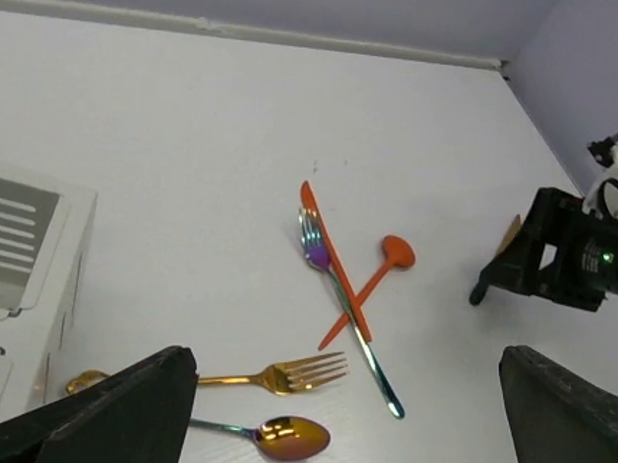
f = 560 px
**How far should I advance the hand so its fingertips are level with the blue-violet iridescent metal fork near (x=354, y=324)? I need it in cm. A rough figure will do. Answer in JSON.**
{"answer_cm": 22}

**How far forward is the orange-red plastic knife near (x=337, y=266), measured from the fingertips along where the gripper points? I need it in cm. A rough figure will do. Answer in JSON.**
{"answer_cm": 27}

**How far away along the pointing direction is the copper-gold bowl near (x=276, y=437) from the gripper fingertips? I need it in cm. A rough figure will do. Answer in JSON.**
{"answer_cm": 9}

**The orange-red plastic spoon near (x=372, y=276): left or right of the hand? Answer in JSON.**
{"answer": "right"}

**How far in the gripper's pointing direction does the orange-red plastic spoon near (x=372, y=276) lie beyond the fingertips? I need it in cm. A rough figure will do. Answer in JSON.**
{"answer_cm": 27}

**Is 50 centimeters more than the distance from the fingertips to the gold metal fork near (x=272, y=374)? Answer in JSON.**
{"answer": true}

**Find the left/right offset of the orange-red plastic knife near (x=337, y=266) relative to the tips of the gripper. I need it in cm. A rough figure will do. Answer in JSON. Count right as positive.**
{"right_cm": -2}

